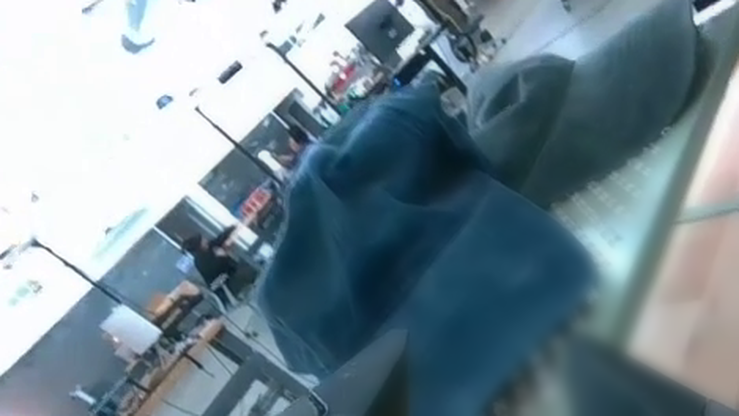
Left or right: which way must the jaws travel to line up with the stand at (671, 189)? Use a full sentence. Relative to the end effector, the stand at (671, 189) falls on the right.
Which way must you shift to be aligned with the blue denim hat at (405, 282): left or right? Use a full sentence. Horizontally, the blue denim hat at (405, 282) is offset from the gripper to the left.
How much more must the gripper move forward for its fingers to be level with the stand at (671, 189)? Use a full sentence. Projected onto the approach axis, the distance from the fingertips to the stand at (671, 189) comes to 0.133 m.
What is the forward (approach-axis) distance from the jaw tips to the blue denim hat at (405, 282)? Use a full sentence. In the pointing direction, the distance still to close between the jaws and the blue denim hat at (405, 282) is 0.134 m.
